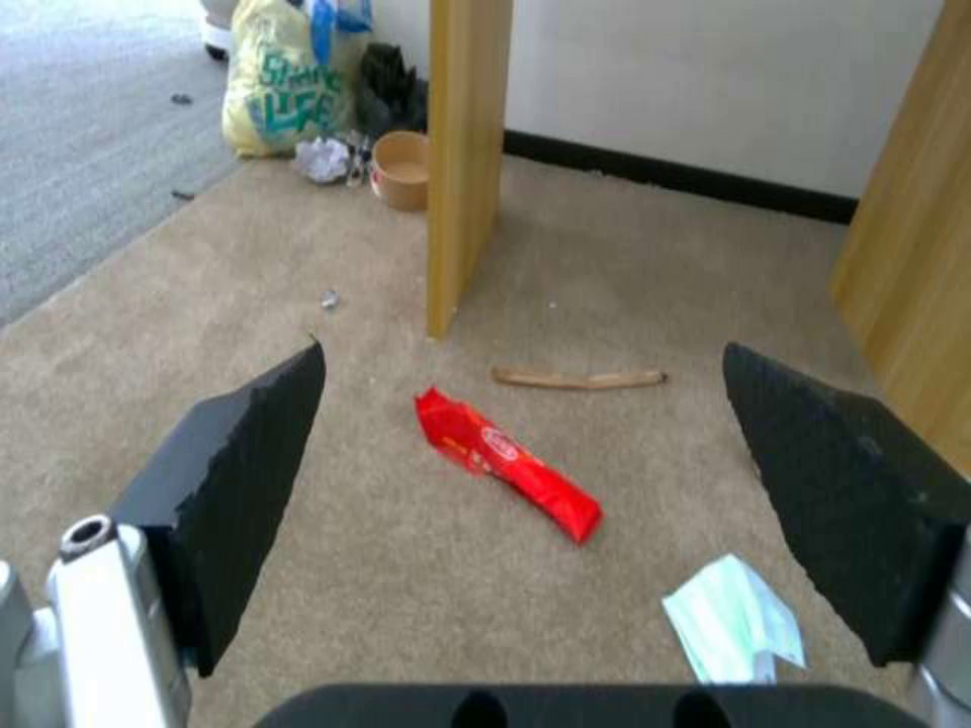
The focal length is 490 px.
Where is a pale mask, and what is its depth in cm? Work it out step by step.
Pixel: (737, 620)
Opposite edges: (684, 650), (783, 602)
Apparent size = sqrt((783 - 684)**2 + (650 - 602)**2) = 110 px
True size ~ 9.7 cm
Depth = focal length * true size / apparent size = 490 * 9.7 / 110 = 43.2 cm
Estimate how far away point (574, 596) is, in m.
0.49
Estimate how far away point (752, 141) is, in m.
1.12
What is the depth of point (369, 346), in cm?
71.9
